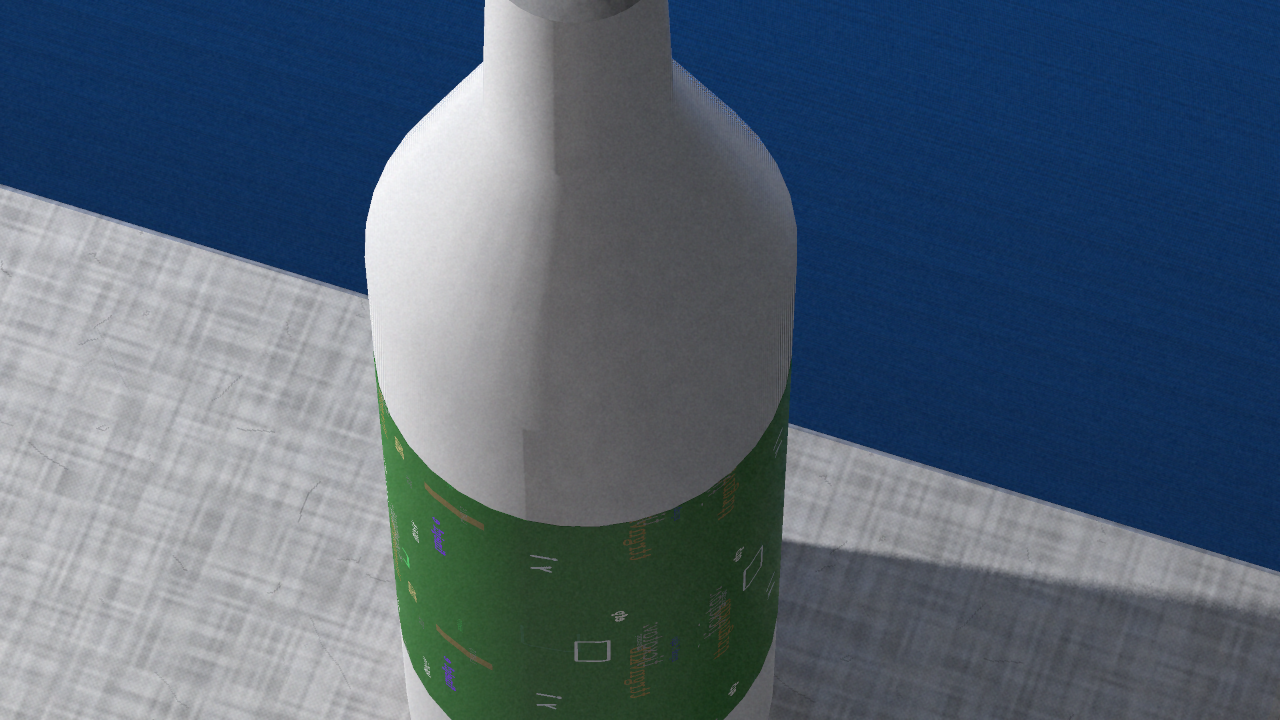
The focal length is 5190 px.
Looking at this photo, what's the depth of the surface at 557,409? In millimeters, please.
Estimated at 890 mm.
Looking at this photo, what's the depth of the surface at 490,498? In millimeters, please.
Estimated at 923 mm.
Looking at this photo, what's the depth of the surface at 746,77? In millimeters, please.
Estimated at 1685 mm.
